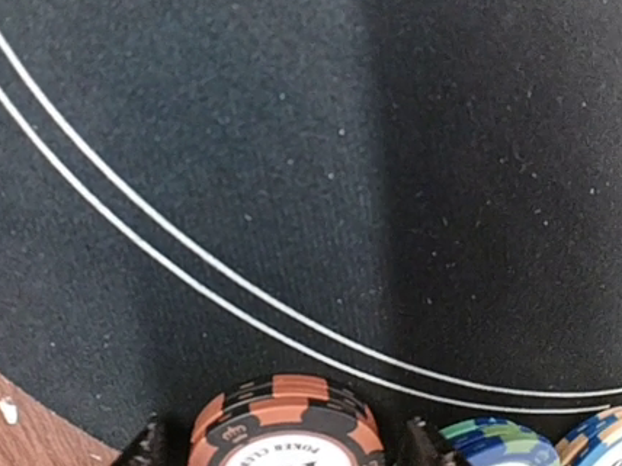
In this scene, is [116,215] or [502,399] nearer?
[116,215]

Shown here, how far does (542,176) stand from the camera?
0.086 metres

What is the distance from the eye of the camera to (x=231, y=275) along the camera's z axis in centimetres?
8.5

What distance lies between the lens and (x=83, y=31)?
6.8 cm

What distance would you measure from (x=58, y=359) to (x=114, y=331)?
0.048ft

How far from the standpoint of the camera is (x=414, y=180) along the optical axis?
0.083 m

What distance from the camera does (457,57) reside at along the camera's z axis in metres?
0.077

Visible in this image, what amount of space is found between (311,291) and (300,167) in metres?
0.022

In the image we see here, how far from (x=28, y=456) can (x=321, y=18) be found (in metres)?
0.115

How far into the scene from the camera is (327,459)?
0.089 m

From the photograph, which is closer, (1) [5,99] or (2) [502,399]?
(1) [5,99]

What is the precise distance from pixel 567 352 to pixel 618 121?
52mm

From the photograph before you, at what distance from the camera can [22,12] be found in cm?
6.5

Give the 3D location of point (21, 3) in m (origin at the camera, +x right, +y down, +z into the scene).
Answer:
(-0.047, -0.037, 0.065)

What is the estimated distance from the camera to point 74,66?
0.228ft

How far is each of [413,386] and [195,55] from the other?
0.076 metres

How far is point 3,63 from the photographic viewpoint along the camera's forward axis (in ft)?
0.221

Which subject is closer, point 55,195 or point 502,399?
point 55,195

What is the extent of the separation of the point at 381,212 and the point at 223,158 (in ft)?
0.093

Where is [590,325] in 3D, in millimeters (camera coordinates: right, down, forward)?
(64, 22, 100)

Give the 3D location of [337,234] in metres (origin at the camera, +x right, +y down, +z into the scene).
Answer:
(0.005, 0.000, 0.084)
